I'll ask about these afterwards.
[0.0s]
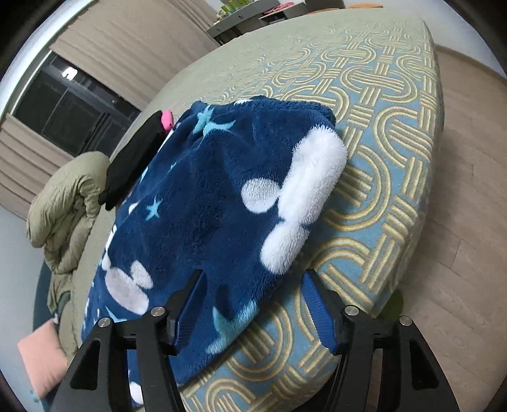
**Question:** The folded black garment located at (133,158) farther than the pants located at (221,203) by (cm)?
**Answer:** about 21.4 centimetres

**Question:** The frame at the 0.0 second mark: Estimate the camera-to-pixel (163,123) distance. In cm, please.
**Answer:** about 38.4 centimetres

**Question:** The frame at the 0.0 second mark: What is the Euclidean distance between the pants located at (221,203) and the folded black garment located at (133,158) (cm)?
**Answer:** about 35.1 centimetres

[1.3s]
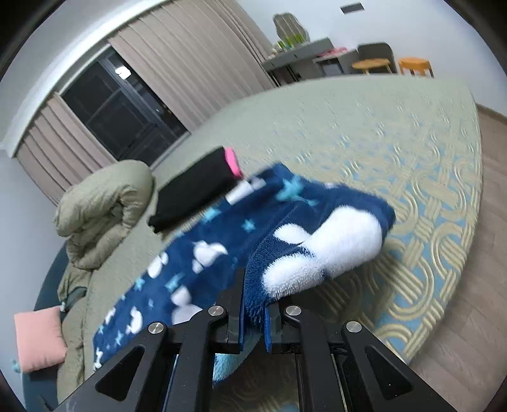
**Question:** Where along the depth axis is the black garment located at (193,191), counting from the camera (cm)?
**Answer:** about 45.4 centimetres

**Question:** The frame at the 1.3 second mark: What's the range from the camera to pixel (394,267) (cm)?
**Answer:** about 16.0 centimetres

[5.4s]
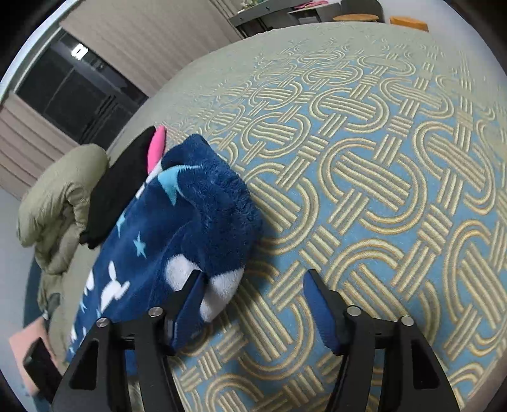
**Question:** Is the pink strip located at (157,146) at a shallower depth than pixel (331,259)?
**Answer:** nope

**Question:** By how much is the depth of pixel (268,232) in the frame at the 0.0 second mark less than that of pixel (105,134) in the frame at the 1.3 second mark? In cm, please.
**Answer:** 162.8 centimetres

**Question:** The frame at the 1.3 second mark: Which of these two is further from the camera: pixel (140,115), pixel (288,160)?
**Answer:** pixel (140,115)

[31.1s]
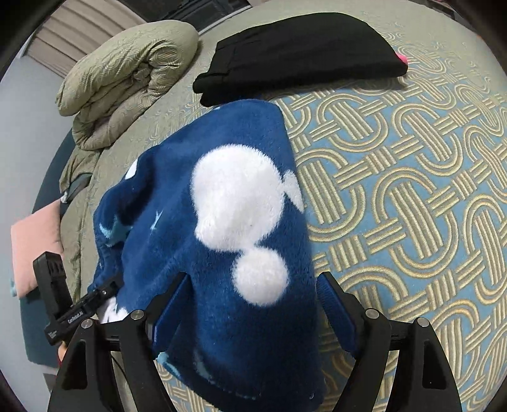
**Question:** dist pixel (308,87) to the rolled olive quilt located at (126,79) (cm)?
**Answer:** about 67.4 centimetres

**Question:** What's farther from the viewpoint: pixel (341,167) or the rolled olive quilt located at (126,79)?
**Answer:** the rolled olive quilt located at (126,79)

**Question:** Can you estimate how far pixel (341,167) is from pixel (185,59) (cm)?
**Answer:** about 66.1 centimetres

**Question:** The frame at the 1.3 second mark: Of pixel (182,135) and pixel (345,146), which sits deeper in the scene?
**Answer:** pixel (182,135)

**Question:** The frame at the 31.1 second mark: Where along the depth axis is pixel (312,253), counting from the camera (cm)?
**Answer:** about 15.5 centimetres

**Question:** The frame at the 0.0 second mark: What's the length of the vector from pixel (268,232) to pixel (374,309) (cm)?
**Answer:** about 8.7 centimetres

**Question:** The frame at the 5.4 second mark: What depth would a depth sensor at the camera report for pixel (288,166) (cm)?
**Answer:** about 16.6 centimetres

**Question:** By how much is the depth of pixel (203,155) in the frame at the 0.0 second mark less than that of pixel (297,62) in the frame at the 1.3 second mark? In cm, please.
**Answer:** 164.7 centimetres

